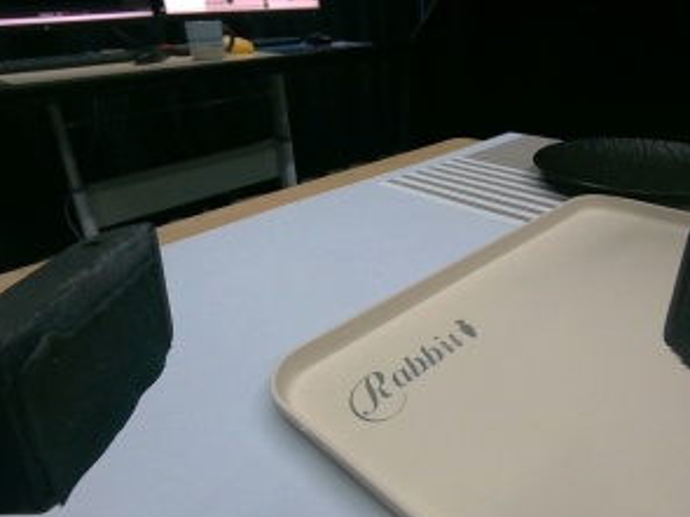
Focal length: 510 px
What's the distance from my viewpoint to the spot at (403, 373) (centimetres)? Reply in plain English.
Seen from the camera, the spot at (403, 373) lies at a depth of 28.1cm.
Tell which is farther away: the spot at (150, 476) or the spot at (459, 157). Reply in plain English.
Depth comparison of the spot at (150, 476) and the spot at (459, 157): the farther is the spot at (459, 157).
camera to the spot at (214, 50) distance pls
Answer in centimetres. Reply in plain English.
The range from the camera to the spot at (214, 50) is 138.4cm.
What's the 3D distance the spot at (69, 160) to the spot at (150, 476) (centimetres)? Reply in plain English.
The spot at (150, 476) lies at a distance from the spot at (69, 160) of about 154.6cm.
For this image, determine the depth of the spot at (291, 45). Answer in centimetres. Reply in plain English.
From the lens, the spot at (291, 45) is about 159.1cm away.
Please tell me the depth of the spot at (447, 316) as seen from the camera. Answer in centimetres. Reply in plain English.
The depth of the spot at (447, 316) is 32.7cm.
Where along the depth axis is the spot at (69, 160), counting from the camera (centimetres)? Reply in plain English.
The distance from the camera to the spot at (69, 160) is 154.8cm.
